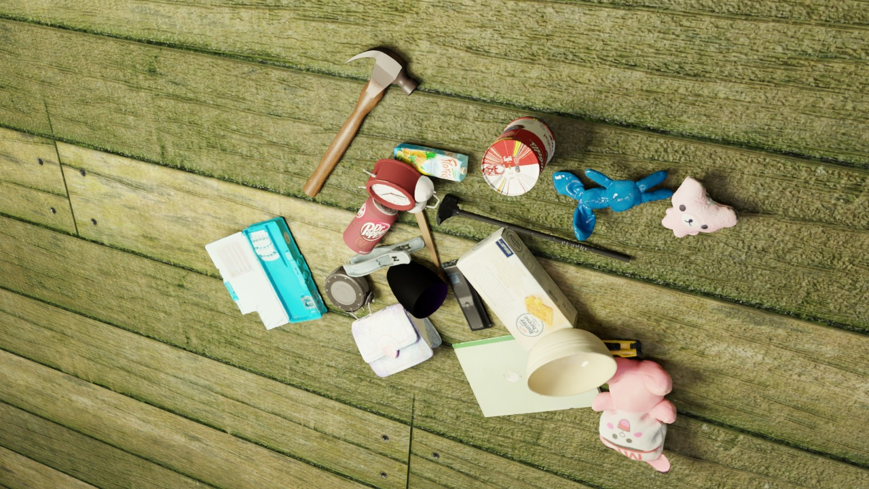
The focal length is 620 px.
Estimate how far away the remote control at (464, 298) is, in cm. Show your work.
Opposite edges: (450, 260), (483, 329)
Actual size across the line of sight ~ 14.2 cm
Apparent size = sqrt((483 - 450)**2 + (329 - 260)**2) = 76 px
Depth = focal length * actual size / apparent size = 620 * 14.2 / 76 = 115.8 cm
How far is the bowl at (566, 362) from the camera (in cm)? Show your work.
Opposite edges: (526, 365), (617, 365)
Actual size across the line of sight ~ 15.3 cm
Apparent size = 617 - 526 = 91 px
Depth = focal length * actual size / apparent size = 620 * 15.3 / 91 = 104.2 cm
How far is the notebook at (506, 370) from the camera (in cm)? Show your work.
Opposite edges: (477, 401), (597, 389)
Actual size across the line of sight ~ 23.4 cm
Apparent size = sqrt((597 - 477)**2 + (401 - 389)**2) = 121 px
Depth = focal length * actual size / apparent size = 620 * 23.4 / 121 = 119.9 cm
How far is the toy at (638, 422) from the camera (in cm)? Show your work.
Opposite edges: (655, 362), (656, 471)
Actual size across the line of sight ~ 19.3 cm
Apparent size = sqrt((656 - 655)**2 + (471 - 362)**2) = 109 px
Depth = focal length * actual size / apparent size = 620 * 19.3 / 109 = 109.8 cm
